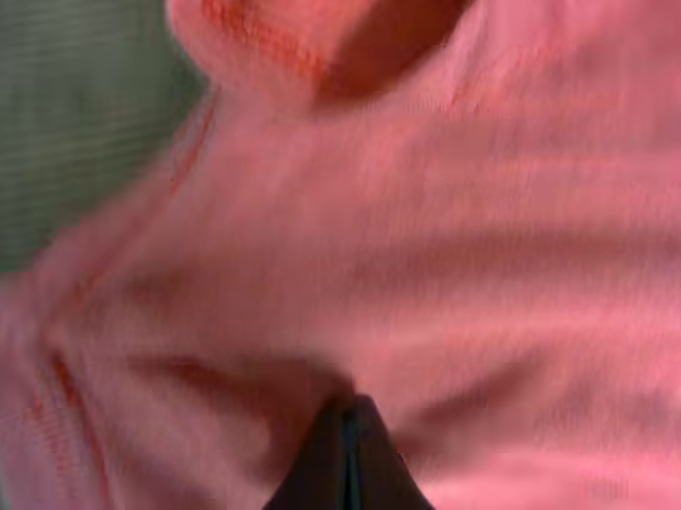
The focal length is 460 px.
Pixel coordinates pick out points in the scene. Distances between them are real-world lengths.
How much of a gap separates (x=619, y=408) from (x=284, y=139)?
0.096 meters

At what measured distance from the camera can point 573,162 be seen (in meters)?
0.101

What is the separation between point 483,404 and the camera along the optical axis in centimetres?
10.0

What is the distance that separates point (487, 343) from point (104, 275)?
8.4 cm

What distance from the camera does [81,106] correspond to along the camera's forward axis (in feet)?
0.339

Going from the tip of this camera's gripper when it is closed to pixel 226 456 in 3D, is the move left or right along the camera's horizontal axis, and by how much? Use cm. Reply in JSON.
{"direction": "left", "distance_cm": 2.7}

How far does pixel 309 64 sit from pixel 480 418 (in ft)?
0.282

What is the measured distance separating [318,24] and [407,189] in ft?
0.133

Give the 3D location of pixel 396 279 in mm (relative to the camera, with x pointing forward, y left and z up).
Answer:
(100, -12, -5)

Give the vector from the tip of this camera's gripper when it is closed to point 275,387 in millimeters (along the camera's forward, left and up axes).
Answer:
(5, 16, 5)

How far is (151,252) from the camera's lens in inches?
3.93

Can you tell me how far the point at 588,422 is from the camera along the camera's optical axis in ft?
0.330

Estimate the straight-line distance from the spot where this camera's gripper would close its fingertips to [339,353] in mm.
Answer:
14

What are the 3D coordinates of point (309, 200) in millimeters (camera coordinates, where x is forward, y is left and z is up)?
(101, 7, 12)

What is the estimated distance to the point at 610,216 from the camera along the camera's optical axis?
0.331 ft

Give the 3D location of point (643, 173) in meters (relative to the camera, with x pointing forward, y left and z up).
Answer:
(0.101, -0.069, 0.018)

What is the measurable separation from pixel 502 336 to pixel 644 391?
3.6 centimetres

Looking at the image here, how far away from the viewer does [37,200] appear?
10.3 cm

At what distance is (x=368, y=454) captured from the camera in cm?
6.8

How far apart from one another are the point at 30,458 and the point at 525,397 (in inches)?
4.26

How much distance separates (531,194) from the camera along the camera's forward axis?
0.101m
